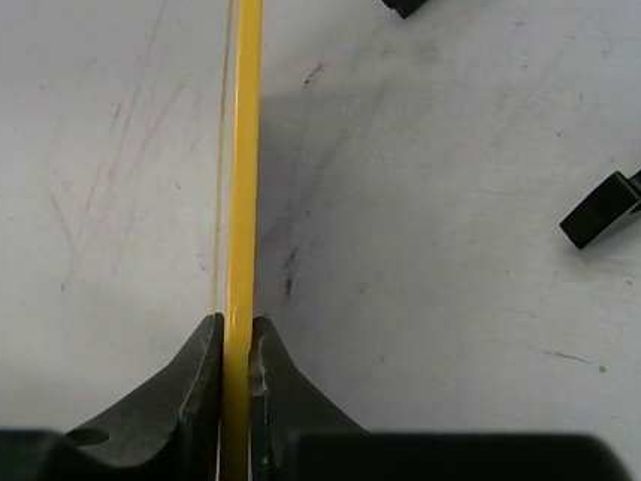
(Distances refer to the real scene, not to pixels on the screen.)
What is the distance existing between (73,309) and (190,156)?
0.14 m

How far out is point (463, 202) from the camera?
0.27 m

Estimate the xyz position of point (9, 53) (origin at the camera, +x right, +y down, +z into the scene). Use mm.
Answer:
(-269, -163, 489)

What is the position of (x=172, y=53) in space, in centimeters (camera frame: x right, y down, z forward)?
(-9.9, -12.5, 38.8)

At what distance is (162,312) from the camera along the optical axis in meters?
0.35

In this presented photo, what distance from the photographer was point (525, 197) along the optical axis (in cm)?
26.1

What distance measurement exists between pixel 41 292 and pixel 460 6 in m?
0.33

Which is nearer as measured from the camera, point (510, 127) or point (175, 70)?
point (510, 127)

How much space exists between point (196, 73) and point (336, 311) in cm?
18.5

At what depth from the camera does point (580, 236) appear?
227 millimetres

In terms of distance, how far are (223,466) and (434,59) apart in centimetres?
24.0

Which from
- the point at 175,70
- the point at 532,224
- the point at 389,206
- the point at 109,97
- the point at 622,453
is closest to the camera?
the point at 622,453

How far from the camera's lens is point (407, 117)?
296 mm

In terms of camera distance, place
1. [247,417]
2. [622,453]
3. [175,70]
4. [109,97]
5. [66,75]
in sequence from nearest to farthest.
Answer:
1. [247,417]
2. [622,453]
3. [175,70]
4. [109,97]
5. [66,75]

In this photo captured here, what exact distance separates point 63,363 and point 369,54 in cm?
27.7

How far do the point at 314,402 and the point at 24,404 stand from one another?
375 millimetres

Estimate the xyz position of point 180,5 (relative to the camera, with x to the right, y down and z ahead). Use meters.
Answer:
(-0.095, -0.159, 0.394)

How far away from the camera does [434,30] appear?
29.9cm

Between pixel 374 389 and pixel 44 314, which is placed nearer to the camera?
pixel 374 389

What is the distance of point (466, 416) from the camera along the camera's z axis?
252 mm

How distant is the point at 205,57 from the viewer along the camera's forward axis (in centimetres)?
37.2

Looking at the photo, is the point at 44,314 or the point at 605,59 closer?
the point at 605,59

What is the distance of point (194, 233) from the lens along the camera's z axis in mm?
347
